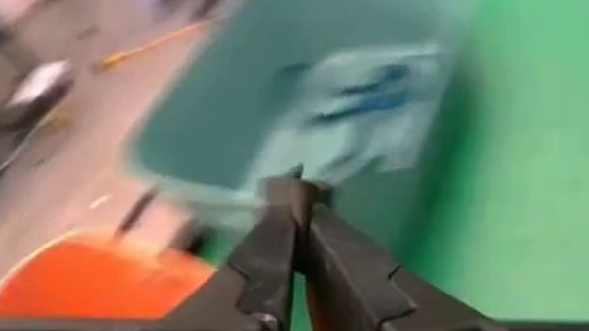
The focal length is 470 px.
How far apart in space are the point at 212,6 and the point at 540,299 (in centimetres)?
276.9

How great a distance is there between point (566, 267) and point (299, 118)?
0.812 feet

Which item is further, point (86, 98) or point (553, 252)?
point (86, 98)

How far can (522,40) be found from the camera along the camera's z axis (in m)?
0.407

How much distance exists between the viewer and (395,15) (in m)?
0.432

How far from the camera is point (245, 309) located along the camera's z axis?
5.9 centimetres

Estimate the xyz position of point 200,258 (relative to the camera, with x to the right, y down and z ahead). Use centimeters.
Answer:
(-7.9, 7.7, 39.1)

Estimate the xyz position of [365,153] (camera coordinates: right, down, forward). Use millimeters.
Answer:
(56, -10, 386)

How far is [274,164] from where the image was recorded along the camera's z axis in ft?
1.391

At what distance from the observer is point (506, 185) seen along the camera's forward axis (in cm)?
32.6

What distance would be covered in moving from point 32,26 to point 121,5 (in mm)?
697

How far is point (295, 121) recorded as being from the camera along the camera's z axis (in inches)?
17.69

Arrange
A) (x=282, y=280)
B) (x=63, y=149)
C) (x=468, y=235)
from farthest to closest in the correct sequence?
(x=63, y=149)
(x=468, y=235)
(x=282, y=280)

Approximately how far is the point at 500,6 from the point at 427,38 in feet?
0.270

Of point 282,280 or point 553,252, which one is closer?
point 282,280

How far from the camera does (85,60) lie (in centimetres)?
309.2

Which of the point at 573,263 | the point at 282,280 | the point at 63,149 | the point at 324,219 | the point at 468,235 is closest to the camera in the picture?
the point at 282,280

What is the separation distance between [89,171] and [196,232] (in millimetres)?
1949

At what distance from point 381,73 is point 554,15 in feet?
0.496

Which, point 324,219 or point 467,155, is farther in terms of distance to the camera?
point 467,155

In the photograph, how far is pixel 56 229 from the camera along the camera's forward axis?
1.952 m

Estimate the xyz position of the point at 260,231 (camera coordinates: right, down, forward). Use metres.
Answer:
(-0.006, 0.012, 0.085)

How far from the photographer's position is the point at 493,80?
0.392m
